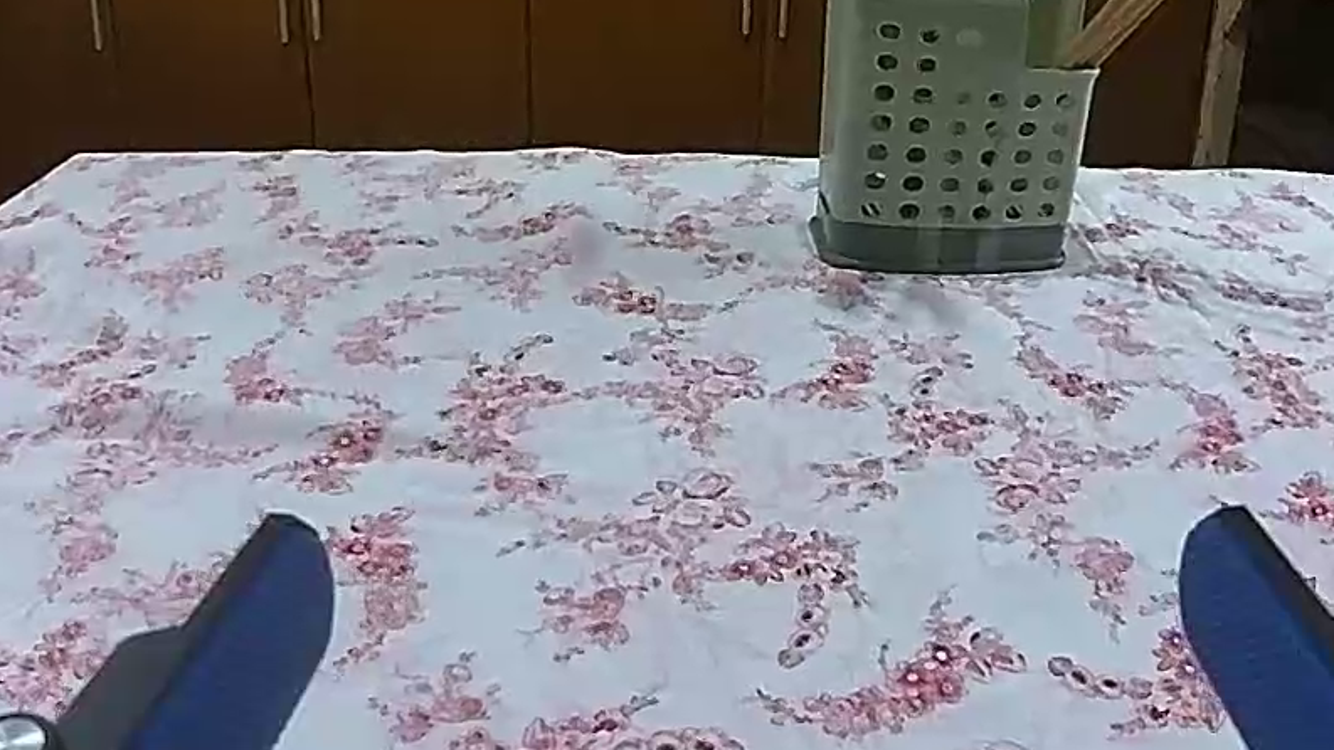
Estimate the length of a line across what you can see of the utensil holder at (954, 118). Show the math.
Actual span: about 13.2 cm
Opposite edges: (821, 111), (1085, 126)
Span in the image = sqrt((1085 - 821)^2 + (126 - 111)^2) = 264 px
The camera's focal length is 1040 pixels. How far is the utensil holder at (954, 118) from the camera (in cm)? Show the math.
Depth = focal length * actual span / span in the image = 1040 * 13.2 / 264 = 52.0 cm
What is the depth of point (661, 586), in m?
0.298
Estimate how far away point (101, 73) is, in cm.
156.4
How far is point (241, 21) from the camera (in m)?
1.560
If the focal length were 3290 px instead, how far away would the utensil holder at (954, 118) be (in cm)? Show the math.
Depth = focal length * actual span / span in the image = 3290 * 13.2 / 264 = 164.5 cm
